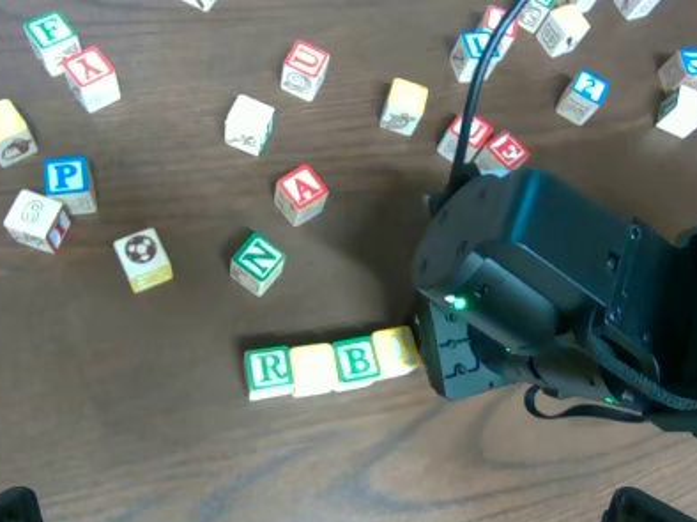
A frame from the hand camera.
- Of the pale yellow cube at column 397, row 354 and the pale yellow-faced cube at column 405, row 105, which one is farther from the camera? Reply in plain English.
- Farther: the pale yellow-faced cube
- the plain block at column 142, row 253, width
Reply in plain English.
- Just about 29 mm.
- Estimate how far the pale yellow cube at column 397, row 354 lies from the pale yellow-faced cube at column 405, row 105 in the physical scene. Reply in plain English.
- Roughly 214 mm in a straight line.
